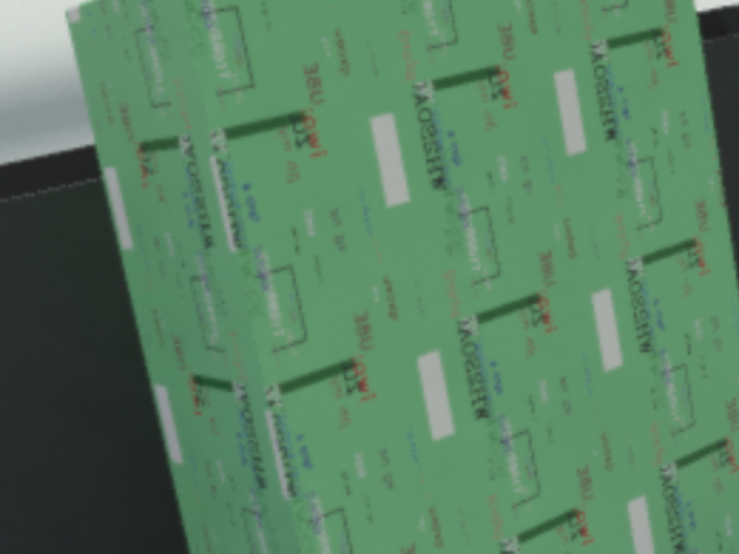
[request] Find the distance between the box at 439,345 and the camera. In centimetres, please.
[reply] 32.3 centimetres
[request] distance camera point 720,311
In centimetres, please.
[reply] 37.9 centimetres
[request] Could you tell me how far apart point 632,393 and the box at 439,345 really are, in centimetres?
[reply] 6.7 centimetres
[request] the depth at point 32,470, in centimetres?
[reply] 39.5 centimetres
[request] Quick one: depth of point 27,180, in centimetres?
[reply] 77.0 centimetres
